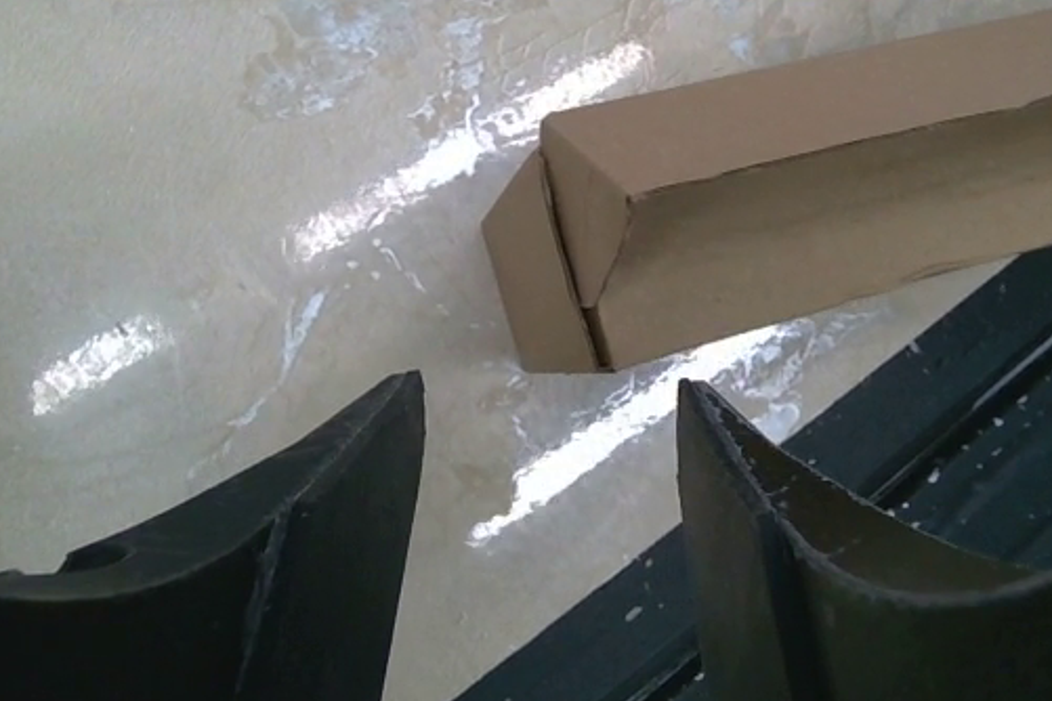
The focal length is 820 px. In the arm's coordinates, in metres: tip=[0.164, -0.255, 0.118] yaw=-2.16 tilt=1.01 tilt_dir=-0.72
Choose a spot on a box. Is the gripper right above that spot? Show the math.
Box: at (670, 221)
Where the gripper would land: (485, 392)
Offset right in the image ≈ 0.030 m
Offset up in the image ≈ 0.037 m
Image right, in the arm's axes = (cos(yaw), sin(yaw)) = (cos(-2.16), sin(-2.16)) = (-0.556, -0.831)
Image up, in the arm's axes = (-sin(yaw), cos(yaw)) = (0.831, -0.556)
Move = offset right × image right + offset up × image up = 0.030 × (-0.556, -0.831) + 0.037 × (0.831, -0.556) = (0.014, -0.046) m
New position = tip + move = (0.164, -0.255) + (0.014, -0.046) = (0.178, -0.301) m
Length of the move = √(0.014² + (-0.046)²) = 0.048 m
Lined up (within 0.02 m)? 0.048 ≥ 0.02, so no
